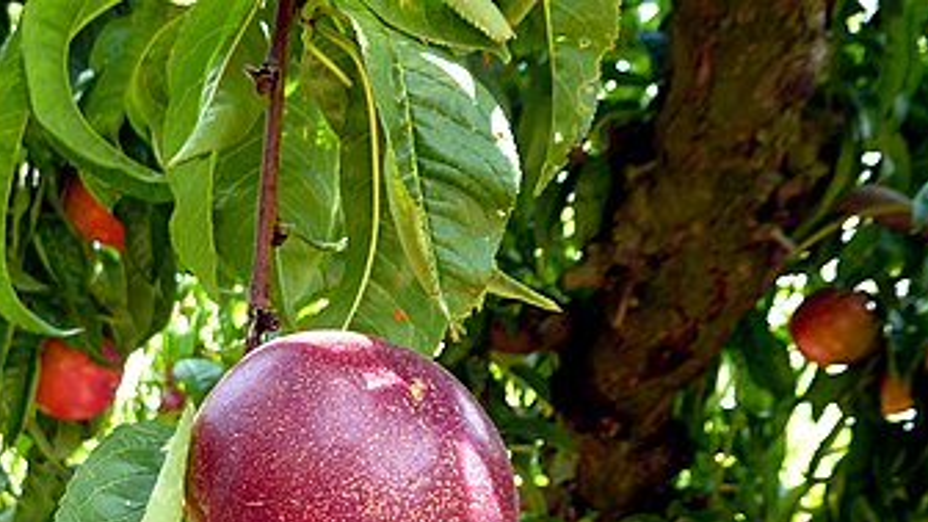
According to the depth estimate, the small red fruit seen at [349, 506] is 38.7 cm from the camera.
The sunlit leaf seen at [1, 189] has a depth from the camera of 51.2 cm.
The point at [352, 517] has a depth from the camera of 38.6 cm.
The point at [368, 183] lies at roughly 44.9 cm from the camera.
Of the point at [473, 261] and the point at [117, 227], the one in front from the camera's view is the point at [473, 261].
